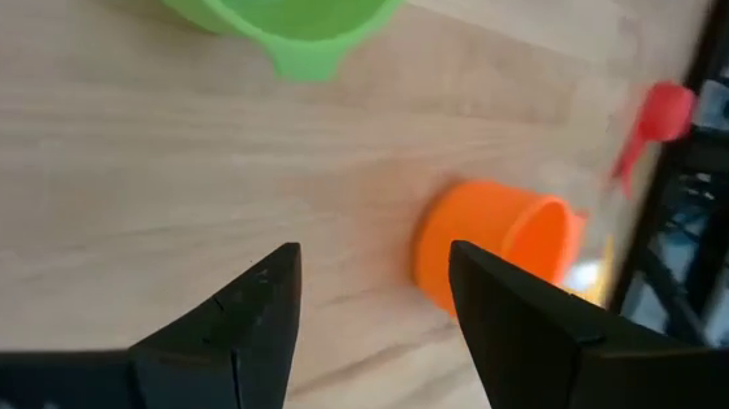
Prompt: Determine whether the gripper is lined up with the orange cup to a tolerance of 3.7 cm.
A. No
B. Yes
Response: A. No

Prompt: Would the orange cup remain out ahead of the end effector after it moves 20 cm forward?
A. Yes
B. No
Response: B. No

